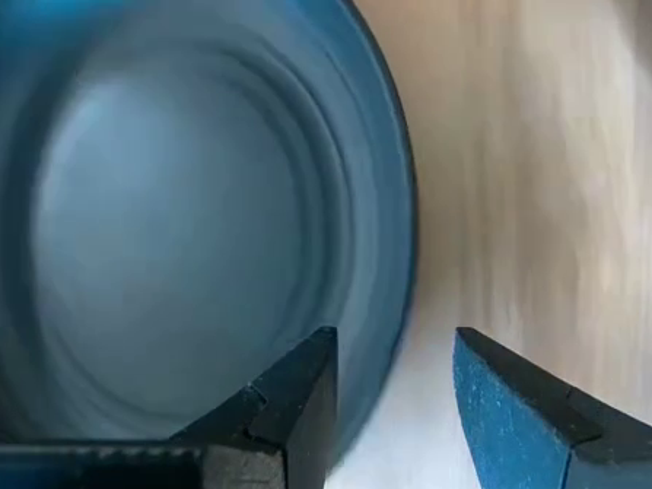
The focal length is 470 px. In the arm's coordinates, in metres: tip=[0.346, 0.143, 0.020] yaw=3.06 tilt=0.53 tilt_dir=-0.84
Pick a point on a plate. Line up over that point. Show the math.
Plate: at (152, 219)
Spot straight below the gripper: (434, 333)
Error right in the picture ≈ -0.103 m
Error up in the picture ≈ 0.037 m
Picture right, in the arm's axes = (cos(yaw), sin(yaw)) = (cos(3.06), sin(3.06)) = (-0.997, 0.082)
Picture up, in the arm's axes = (-sin(yaw), cos(yaw)) = (-0.082, -0.997)
Move = error right × picture right + error up × picture up = -0.103 × (-0.997, 0.082) + 0.037 × (-0.082, -0.997) = (0.100, -0.045) m
New position = tip + move = (0.346, 0.143) + (0.100, -0.045) = (0.446, 0.098) m
Length of the move = √(0.100² + (-0.045)²) = 0.110 m
Lined up already (within 0.02 m)? 0.110 ≥ 0.02, so no
